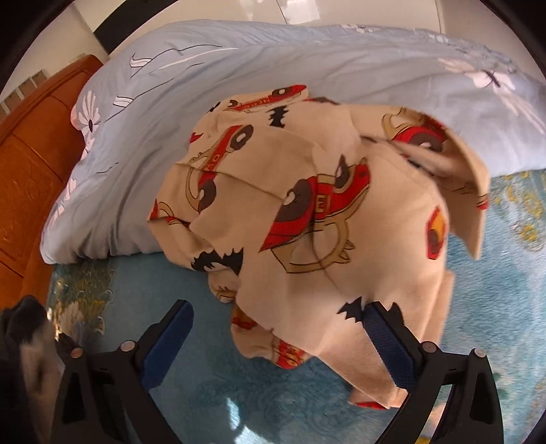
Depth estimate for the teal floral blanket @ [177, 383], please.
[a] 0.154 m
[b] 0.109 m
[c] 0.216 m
b

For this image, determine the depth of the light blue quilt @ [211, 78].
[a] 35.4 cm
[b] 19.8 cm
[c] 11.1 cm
b

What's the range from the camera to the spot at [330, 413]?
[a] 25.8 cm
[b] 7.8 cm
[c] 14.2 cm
b

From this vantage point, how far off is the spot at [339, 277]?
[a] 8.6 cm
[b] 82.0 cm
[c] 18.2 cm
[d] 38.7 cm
a

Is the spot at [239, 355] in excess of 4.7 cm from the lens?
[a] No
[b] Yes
b

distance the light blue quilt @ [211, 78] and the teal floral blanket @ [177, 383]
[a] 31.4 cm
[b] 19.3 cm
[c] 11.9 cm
a

